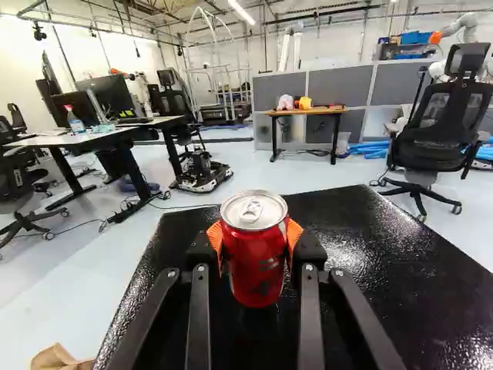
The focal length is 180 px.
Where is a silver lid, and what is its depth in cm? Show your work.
Location: (252, 210)
Endpoints: (220, 210), (286, 210)
Size in the image = 286 − 220 = 66 px
True size ≈ 5.5 cm
Depth = focal length × true size / size in the image = 180 × 5.5 / 66 = 15.0 cm
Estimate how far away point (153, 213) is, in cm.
183.7
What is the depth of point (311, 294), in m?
0.108
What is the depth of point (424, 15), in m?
5.213
